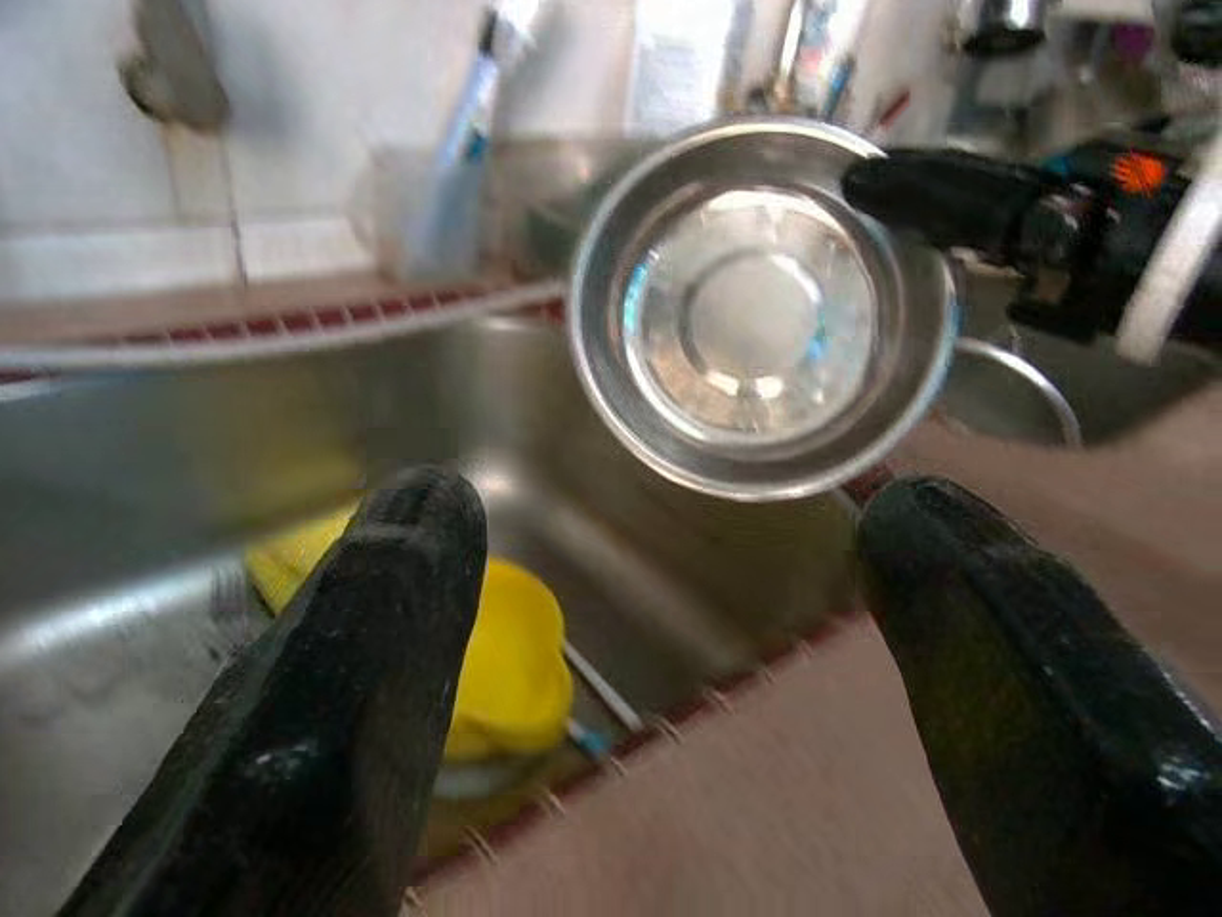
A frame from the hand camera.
The width across the steel bowl at pixel 825,333 works out to 13 cm.
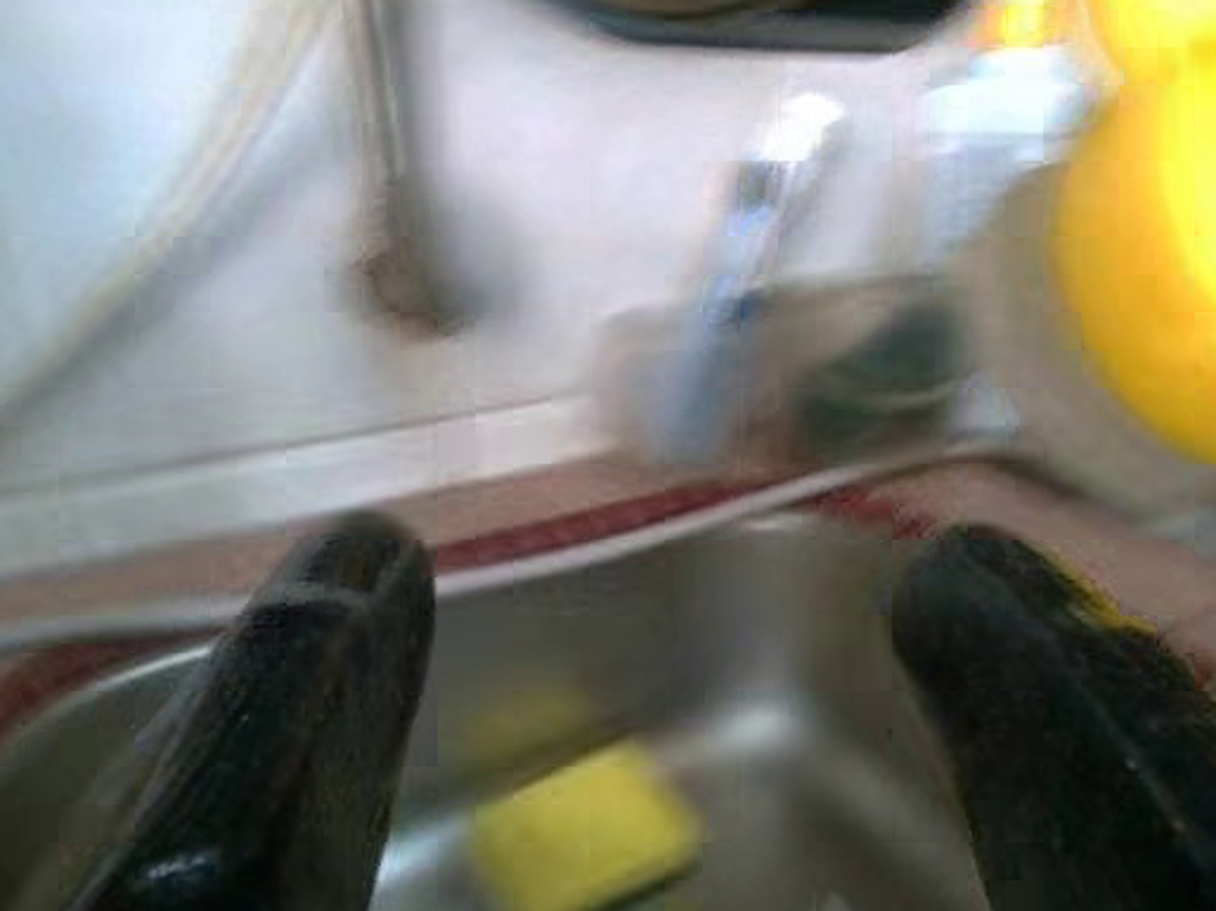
The width across the yellow sponge works out to 7 cm.
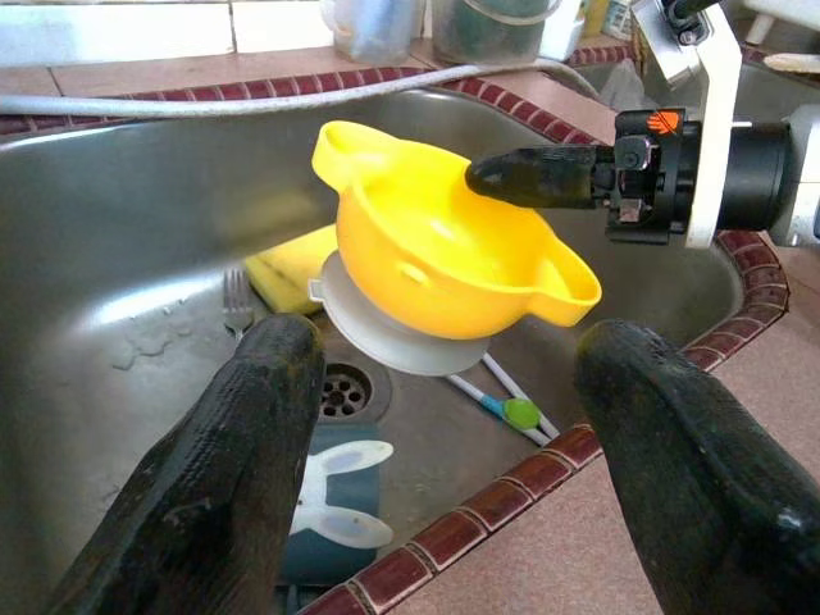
The width across the yellow bowl works out to 12 cm.
